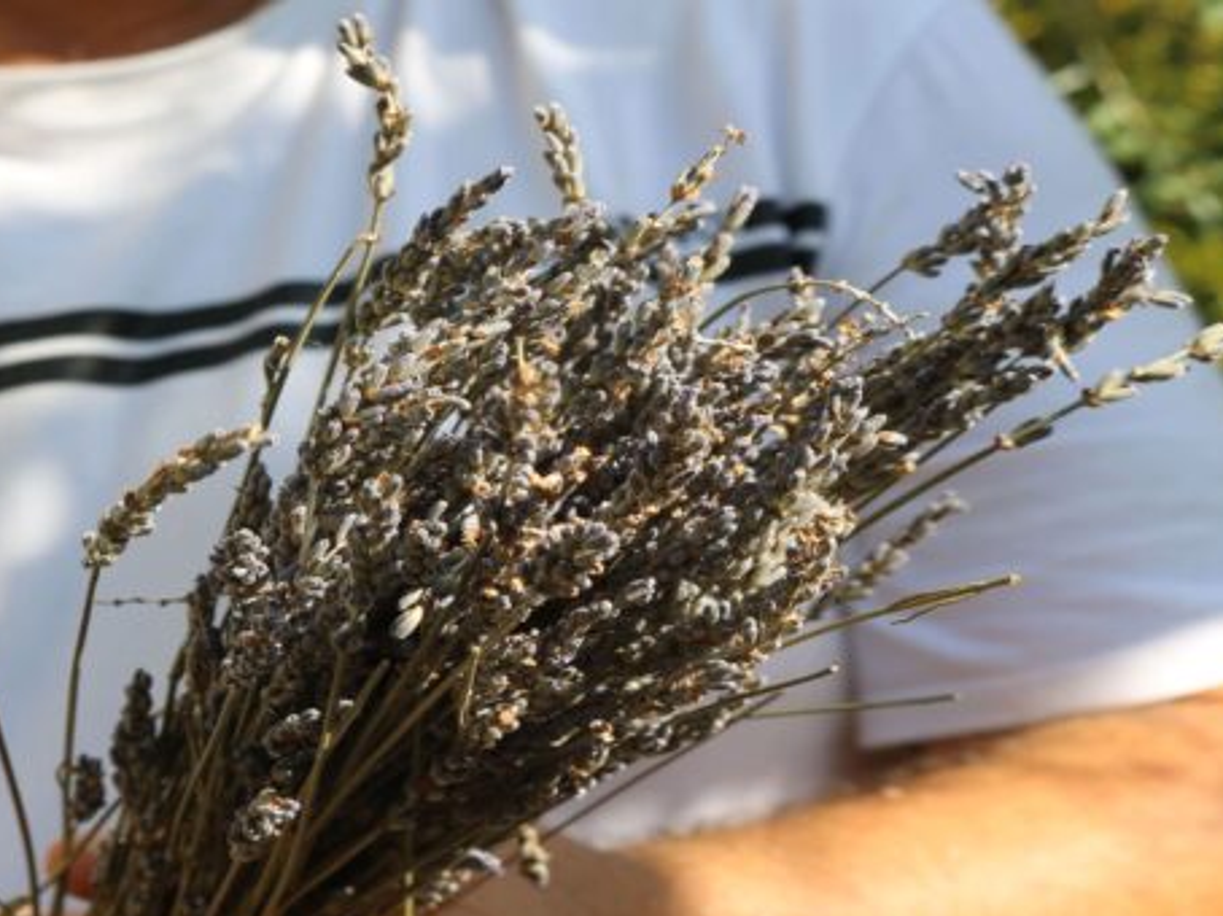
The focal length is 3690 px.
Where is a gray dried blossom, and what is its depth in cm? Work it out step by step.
Position in the image: (383, 103)
Edge pixels: (356, 17), (394, 192)
Size in the image = √((394 − 356)² + (192 − 17)²) = 179 px
Physical size ≈ 5.4 cm
Distance = focal length × physical size ÷ size in the image = 3690 × 5.4 ÷ 179 = 111.3 cm
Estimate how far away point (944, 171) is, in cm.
162.6
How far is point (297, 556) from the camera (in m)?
1.143
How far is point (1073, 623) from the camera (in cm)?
164.2
